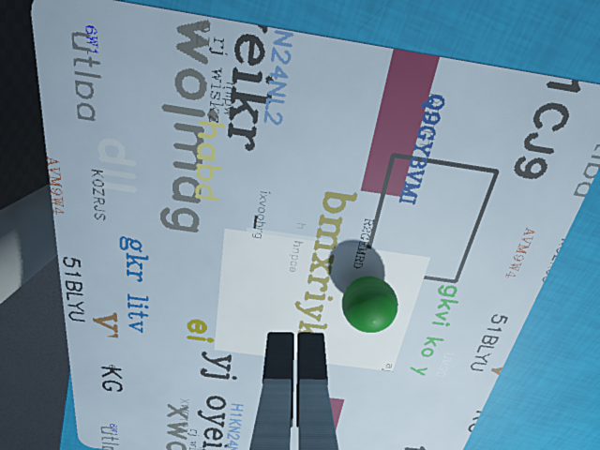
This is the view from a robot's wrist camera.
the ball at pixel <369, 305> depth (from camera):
262 mm.
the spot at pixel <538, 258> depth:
288 mm.
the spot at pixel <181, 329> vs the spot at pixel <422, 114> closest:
The spot at pixel <422, 114>.
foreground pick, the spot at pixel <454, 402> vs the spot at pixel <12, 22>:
The spot at pixel <454, 402>.
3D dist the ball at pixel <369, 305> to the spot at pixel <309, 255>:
56 mm.
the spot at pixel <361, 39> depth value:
230 mm.
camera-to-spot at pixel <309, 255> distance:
288 mm.
